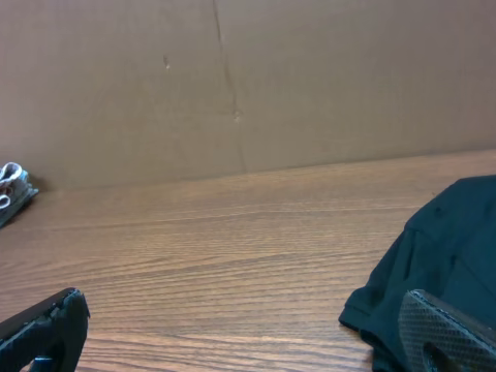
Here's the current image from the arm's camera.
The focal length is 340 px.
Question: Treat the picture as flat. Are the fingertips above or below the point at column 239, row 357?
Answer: In the picture, the fingertips are above the point at column 239, row 357.

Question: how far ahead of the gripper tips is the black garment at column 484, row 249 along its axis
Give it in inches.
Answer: 7.6 inches along the approach axis.

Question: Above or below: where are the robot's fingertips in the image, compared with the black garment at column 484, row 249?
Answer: The robot's fingertips appear below the black garment at column 484, row 249 in the image.

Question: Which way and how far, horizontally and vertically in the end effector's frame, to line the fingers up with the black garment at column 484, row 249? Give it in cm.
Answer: Move the gripper 22.9 centimetres to the right and 11.7 centimetres down.

